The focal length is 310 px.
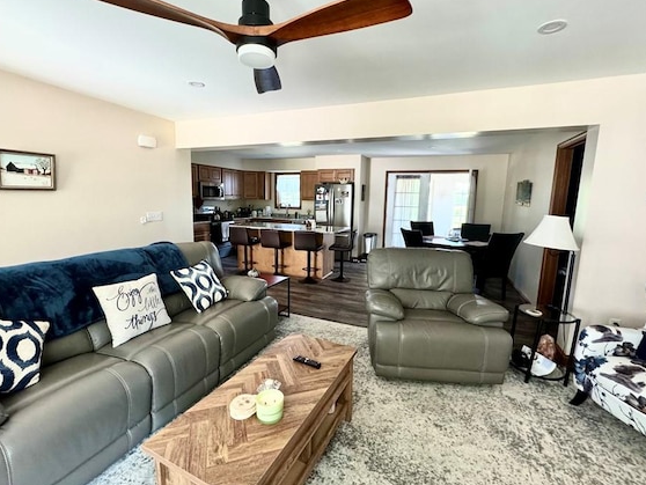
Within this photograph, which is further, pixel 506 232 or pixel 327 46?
pixel 506 232

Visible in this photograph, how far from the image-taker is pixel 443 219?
7.07 meters

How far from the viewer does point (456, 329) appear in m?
2.31

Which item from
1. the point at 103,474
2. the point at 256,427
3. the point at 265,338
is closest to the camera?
the point at 256,427

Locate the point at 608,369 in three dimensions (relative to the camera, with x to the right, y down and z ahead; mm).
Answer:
(1777, 793, 1920)

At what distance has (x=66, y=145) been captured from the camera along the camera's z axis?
10.0ft

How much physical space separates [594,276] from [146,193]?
15.8 feet

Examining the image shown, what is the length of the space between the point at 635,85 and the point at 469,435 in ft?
9.41

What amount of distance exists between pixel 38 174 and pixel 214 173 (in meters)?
4.08

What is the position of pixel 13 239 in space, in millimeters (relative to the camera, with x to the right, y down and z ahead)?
(-2798, -32, 2732)

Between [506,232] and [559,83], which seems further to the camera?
[506,232]

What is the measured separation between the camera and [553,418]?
2.06 metres

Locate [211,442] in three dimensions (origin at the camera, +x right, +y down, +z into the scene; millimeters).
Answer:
(-452, 807, 1228)

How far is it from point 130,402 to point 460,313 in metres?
2.37

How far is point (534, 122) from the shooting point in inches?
106

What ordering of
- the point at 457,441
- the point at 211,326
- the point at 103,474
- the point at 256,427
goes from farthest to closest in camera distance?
the point at 211,326 > the point at 457,441 > the point at 103,474 > the point at 256,427

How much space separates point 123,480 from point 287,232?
407 centimetres

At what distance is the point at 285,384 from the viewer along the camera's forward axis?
5.32 ft

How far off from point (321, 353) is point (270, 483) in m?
0.80

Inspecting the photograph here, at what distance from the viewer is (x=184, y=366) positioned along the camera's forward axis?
6.33ft

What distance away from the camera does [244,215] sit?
814cm

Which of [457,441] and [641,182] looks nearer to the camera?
[457,441]

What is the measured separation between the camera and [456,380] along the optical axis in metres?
2.35
